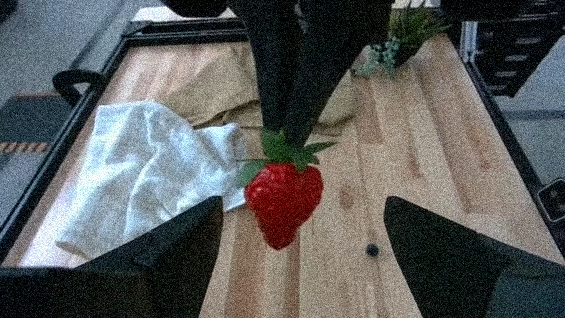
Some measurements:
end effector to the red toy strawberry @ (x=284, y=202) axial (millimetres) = 10
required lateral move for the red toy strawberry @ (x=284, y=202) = left
